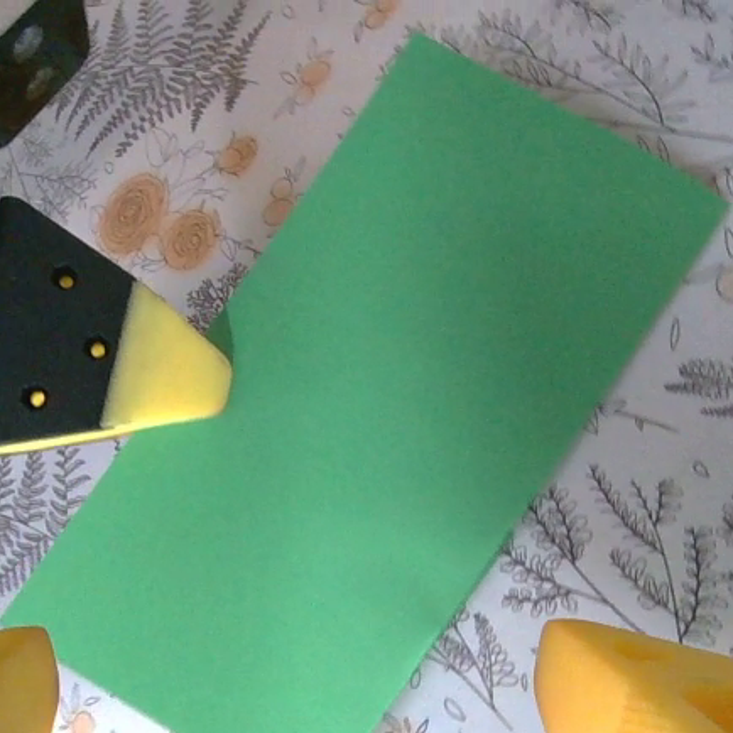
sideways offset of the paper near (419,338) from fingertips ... right 4 cm
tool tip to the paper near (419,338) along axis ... 11 cm
